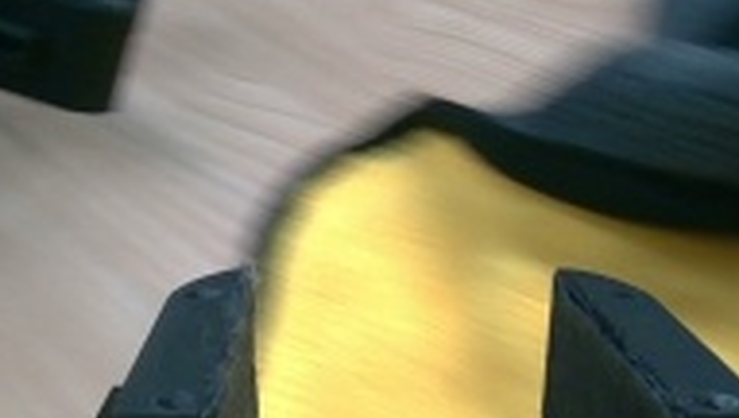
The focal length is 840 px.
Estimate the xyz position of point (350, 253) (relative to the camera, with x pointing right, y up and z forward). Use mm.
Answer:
(-5, -11, 195)

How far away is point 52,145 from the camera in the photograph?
0.828ft

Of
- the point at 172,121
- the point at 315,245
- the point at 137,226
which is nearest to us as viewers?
the point at 315,245

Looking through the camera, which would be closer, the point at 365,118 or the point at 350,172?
the point at 350,172

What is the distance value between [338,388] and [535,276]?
4.8cm

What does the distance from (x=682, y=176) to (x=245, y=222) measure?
0.106m

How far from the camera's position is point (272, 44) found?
276mm

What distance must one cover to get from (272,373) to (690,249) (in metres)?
0.091

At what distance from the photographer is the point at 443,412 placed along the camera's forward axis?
0.531 ft

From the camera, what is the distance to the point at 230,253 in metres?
0.211

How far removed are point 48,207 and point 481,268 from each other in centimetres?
12.5

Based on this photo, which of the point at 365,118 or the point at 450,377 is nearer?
the point at 450,377

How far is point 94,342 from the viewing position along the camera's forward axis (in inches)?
7.70

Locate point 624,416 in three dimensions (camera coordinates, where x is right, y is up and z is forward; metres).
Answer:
(0.024, -0.020, 0.080)

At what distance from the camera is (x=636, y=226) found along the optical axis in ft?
0.600

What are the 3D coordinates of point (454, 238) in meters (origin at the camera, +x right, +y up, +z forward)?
(0.019, -0.007, 0.190)

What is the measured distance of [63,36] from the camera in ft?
0.558

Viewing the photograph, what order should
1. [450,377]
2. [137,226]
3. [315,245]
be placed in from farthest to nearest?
[137,226] → [315,245] → [450,377]

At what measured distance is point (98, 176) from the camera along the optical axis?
24.0 cm

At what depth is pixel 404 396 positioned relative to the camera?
166 mm

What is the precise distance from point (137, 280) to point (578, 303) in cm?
14.1

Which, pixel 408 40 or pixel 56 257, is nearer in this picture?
pixel 56 257
